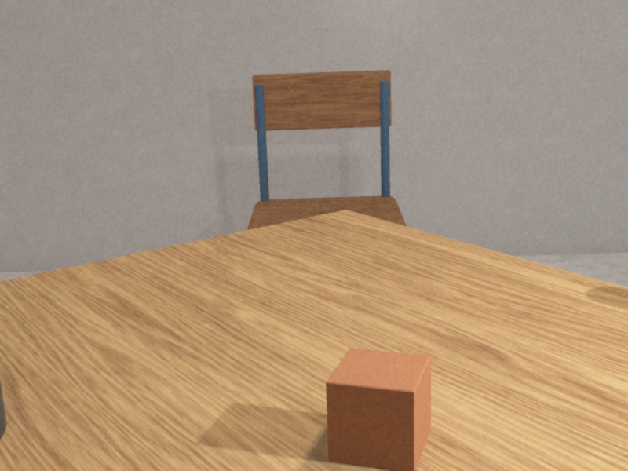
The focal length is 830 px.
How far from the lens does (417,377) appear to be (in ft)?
1.270

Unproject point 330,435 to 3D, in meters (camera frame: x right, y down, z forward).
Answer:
(0.008, 0.094, 0.392)

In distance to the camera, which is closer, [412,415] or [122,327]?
[412,415]

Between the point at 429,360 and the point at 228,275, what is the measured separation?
0.303 metres

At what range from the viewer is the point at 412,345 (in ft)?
1.736

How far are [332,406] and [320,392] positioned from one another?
0.267 feet

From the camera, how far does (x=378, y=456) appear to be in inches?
15.25

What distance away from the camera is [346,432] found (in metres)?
0.389

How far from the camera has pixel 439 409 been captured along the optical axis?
44.4 cm

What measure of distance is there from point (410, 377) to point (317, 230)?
0.430 meters

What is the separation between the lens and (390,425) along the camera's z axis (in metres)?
0.381

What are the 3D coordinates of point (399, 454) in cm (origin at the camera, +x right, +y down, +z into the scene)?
(3.9, 10.1, 38.4)

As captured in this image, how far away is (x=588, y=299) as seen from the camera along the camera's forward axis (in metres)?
0.598

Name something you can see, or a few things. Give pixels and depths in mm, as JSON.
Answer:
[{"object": "cube", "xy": [379, 409], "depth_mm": 381}]

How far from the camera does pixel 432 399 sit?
0.456 meters

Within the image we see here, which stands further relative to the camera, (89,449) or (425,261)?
(425,261)

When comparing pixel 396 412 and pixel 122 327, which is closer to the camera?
pixel 396 412

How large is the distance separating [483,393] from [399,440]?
9.5 centimetres
